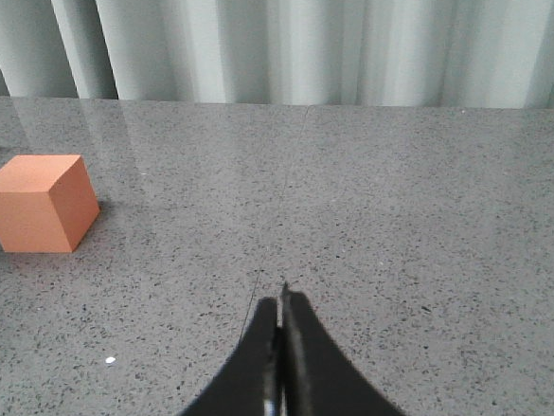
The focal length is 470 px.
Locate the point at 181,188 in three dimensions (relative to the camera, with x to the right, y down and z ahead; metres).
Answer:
(-0.097, -0.020, 0.473)

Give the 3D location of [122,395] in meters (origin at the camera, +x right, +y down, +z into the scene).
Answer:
(-0.092, 0.112, 0.282)

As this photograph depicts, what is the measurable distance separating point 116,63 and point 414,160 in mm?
425

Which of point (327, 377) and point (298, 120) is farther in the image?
point (298, 120)

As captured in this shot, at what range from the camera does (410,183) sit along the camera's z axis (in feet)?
1.518

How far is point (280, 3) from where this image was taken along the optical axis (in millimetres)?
592

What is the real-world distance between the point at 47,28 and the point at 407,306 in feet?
2.059

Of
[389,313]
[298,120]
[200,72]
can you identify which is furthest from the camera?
[200,72]

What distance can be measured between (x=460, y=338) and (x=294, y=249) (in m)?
0.140

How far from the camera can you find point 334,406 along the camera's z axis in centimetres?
6.9

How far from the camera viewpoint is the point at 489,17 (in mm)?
574

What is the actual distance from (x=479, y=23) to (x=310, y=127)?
247 mm

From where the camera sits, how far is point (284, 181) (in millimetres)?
475

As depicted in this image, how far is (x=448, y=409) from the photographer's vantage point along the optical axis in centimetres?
26.7

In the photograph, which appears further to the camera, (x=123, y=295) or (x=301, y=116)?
(x=301, y=116)

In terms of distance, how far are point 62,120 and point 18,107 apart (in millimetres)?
96

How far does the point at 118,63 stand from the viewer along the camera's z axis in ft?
2.127

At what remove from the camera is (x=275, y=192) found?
45.7cm

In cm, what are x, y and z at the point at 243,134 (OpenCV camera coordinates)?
(-4.1, -9.1, 57.1)

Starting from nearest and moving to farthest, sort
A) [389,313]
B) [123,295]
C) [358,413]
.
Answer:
1. [358,413]
2. [389,313]
3. [123,295]

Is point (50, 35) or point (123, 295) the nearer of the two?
point (123, 295)

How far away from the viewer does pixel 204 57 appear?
62.2 centimetres

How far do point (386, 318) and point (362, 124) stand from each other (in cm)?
31.3
